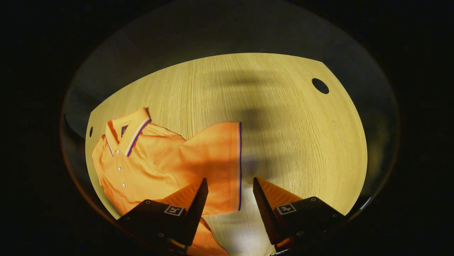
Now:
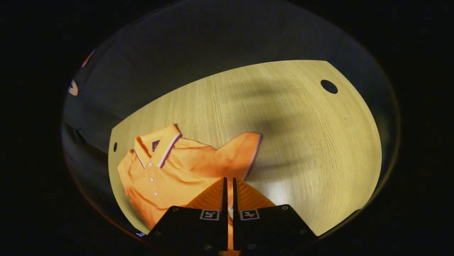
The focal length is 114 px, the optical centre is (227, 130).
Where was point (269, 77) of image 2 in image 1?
[257, 67]
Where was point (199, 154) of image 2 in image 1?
[166, 144]
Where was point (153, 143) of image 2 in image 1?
[122, 127]
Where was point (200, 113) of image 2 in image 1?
[173, 98]
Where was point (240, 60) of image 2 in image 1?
[229, 47]
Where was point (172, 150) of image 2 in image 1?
[139, 137]
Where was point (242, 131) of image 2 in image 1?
[217, 120]
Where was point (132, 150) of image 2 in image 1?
[103, 136]
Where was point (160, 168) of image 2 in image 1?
[127, 157]
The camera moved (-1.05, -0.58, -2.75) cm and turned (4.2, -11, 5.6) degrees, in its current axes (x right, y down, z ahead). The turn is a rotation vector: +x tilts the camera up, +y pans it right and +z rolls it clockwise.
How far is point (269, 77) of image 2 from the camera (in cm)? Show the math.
Match in image 1: (257, 67)
Lens distortion: too large to triangulate
Depth by eye ≈ 24.3 cm
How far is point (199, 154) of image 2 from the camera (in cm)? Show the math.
Match in image 1: (166, 144)
Lens distortion: too large to triangulate
Depth by eye ≈ 20.7 cm
